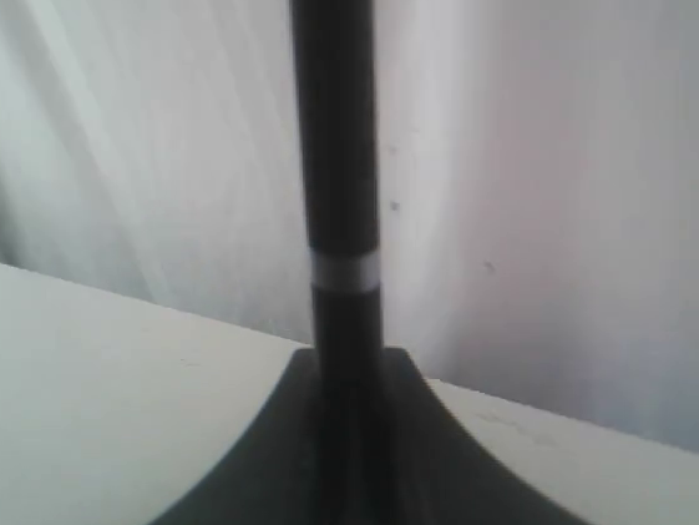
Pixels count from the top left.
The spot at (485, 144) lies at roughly 0.57 metres from the camera.
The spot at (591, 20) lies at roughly 0.47 metres from the camera.
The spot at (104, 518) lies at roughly 0.55 metres from the camera.
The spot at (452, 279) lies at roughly 0.67 metres from the camera.
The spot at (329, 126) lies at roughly 0.08 metres from the camera.
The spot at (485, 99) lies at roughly 0.55 metres from the camera.
